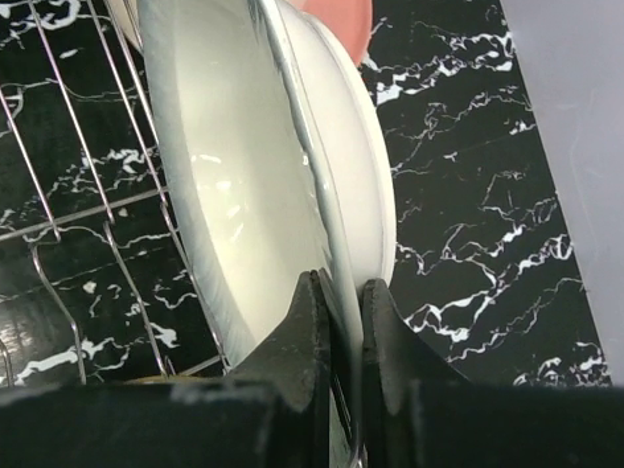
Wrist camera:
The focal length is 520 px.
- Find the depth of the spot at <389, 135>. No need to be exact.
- 43 cm.
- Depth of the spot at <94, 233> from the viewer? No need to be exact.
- 33 cm.
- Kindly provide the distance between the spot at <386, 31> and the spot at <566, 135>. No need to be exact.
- 22 cm.
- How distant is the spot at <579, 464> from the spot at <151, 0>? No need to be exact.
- 21 cm.
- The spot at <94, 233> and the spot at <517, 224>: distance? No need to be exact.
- 38 cm.
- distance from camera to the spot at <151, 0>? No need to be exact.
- 20 cm.
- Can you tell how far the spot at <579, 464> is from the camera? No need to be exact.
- 3 cm.
